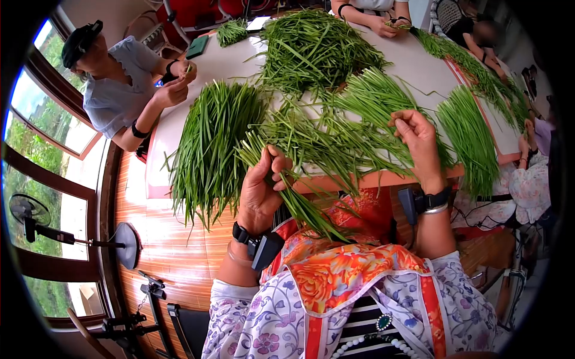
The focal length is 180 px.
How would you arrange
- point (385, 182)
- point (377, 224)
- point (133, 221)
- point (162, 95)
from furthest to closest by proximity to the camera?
point (133, 221), point (377, 224), point (162, 95), point (385, 182)

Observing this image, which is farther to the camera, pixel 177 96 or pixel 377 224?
pixel 377 224

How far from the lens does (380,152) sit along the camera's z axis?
0.38m

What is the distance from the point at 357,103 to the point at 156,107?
558 mm

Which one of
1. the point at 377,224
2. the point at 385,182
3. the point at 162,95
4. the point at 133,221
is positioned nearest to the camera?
the point at 385,182

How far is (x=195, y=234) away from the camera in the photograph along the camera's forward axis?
1.10m

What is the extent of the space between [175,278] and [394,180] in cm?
146.3

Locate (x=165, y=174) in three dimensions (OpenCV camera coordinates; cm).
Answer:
(-32.2, 1.0, 41.9)

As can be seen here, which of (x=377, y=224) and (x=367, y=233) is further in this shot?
(x=377, y=224)

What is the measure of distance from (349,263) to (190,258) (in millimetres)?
1212

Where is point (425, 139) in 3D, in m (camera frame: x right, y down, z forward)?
(0.229, -0.052, 0.232)

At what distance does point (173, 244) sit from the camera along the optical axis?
1.08 meters

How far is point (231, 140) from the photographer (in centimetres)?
38.1

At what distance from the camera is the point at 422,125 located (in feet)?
0.78

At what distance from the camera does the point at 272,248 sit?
264 millimetres

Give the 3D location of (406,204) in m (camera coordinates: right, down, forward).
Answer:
(0.219, 0.060, 0.273)

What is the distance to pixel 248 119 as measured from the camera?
0.41 metres

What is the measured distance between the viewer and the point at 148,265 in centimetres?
100.5

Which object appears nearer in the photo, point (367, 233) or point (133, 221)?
point (367, 233)

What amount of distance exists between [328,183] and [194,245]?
1127mm

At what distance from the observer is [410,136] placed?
249 millimetres

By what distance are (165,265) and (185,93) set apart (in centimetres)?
125.6

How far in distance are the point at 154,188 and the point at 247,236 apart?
12.94 inches
